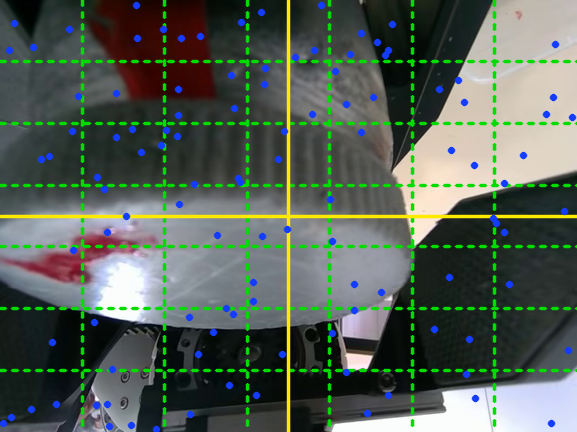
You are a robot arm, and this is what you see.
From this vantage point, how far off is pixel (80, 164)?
About 4.8 centimeters.

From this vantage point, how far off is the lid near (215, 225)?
About 5.0 centimeters.

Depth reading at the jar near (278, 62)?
About 5.6 centimeters.

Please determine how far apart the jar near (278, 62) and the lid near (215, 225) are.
About 2.7 centimeters.

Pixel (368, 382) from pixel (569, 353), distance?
About 5.4 centimeters.

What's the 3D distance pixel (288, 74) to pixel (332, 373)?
About 7.9 centimeters.

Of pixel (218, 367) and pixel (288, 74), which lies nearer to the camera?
Pixel (288, 74).

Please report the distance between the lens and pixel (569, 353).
About 5.4 centimeters.

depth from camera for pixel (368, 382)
About 9.7 centimeters.

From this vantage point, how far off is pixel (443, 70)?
About 6.1 centimeters.

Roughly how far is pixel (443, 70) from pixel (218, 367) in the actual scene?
About 9.2 centimeters.

